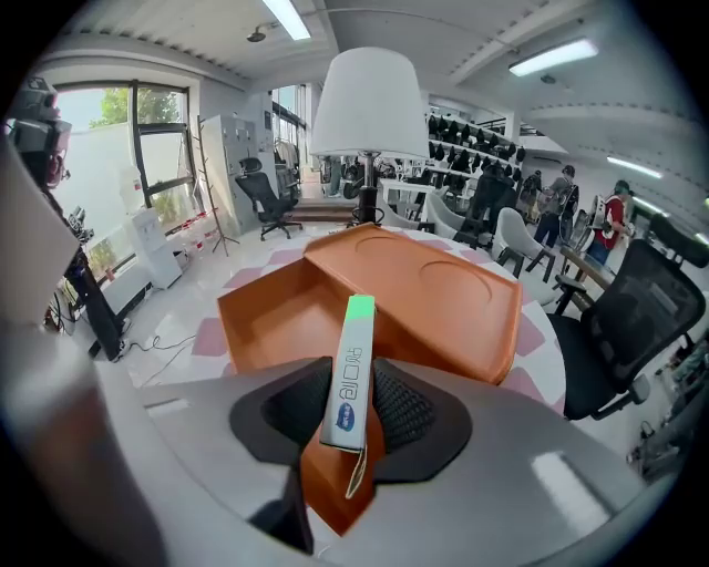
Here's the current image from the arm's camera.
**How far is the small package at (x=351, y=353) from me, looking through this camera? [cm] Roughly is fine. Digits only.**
10

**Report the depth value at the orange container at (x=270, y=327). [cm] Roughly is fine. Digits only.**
19

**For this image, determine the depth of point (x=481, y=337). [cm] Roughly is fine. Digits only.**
11

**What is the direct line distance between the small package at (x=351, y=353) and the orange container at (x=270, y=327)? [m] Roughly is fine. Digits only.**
0.14

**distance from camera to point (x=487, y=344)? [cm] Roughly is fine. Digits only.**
10

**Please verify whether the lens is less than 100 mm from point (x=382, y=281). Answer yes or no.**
no

